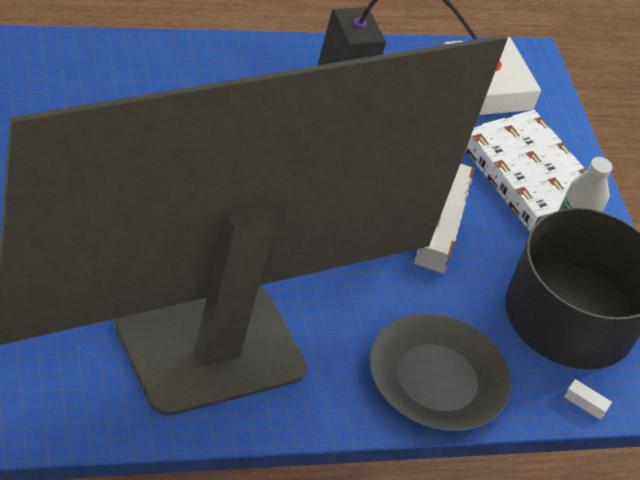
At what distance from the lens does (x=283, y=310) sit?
6.933 feet

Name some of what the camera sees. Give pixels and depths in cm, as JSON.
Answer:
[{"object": "plate", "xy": [440, 372], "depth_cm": 209.1}, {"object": "box", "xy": [447, 224], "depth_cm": 222.8}]

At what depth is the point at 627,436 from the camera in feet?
6.854

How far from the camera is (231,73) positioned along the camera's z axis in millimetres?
2411

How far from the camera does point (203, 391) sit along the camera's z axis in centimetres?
198.4

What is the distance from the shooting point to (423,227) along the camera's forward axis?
2041mm

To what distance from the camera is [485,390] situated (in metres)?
2.080

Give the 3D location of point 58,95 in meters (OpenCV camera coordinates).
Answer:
(-0.386, -0.213, 2.303)

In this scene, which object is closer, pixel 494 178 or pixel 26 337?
pixel 26 337

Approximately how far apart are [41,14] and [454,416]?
69.65 inches

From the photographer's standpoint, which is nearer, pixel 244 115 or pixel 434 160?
pixel 244 115

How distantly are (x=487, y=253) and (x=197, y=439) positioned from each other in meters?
0.556

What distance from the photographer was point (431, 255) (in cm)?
219.9

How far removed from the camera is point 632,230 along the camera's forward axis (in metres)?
2.194

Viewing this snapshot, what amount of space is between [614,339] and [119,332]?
2.173ft

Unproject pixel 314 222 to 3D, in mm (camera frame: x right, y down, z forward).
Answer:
(-7, -22, 1925)

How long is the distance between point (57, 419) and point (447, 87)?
626 millimetres
